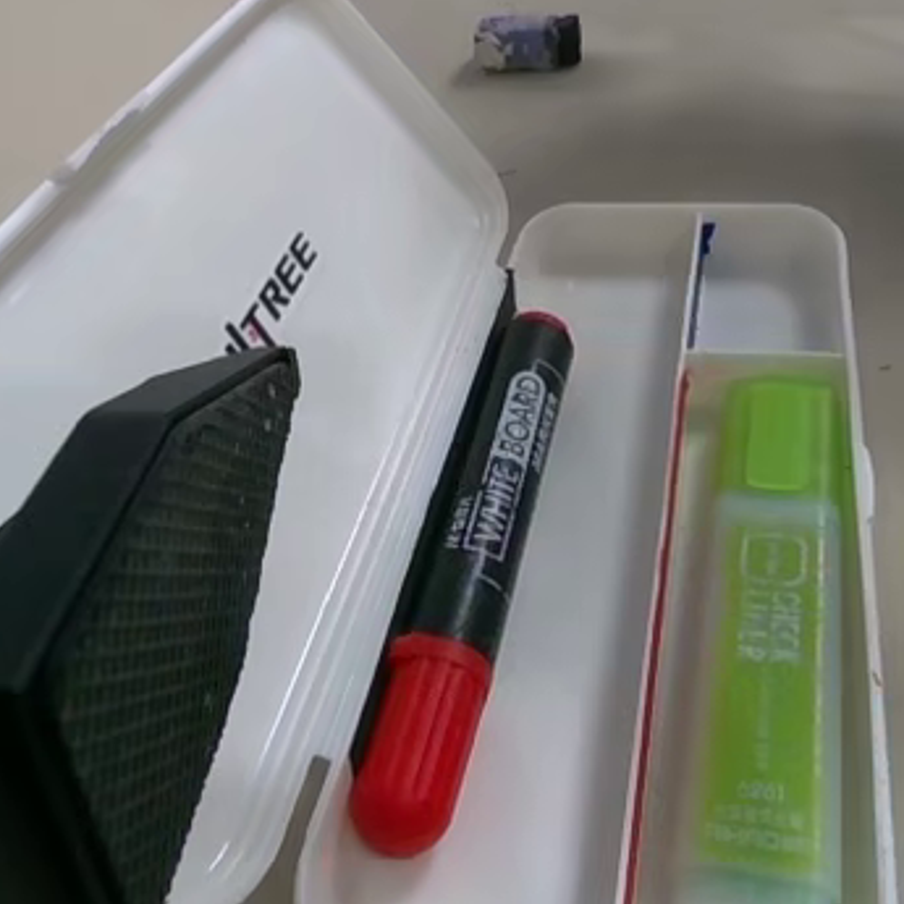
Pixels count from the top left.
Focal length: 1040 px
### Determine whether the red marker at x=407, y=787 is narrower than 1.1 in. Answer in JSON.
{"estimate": true}

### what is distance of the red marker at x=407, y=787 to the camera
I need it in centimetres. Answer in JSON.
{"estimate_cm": 16.5}

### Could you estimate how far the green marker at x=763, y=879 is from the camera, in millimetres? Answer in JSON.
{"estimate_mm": 151}

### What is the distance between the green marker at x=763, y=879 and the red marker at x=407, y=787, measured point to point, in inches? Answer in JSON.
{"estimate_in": 2.2}

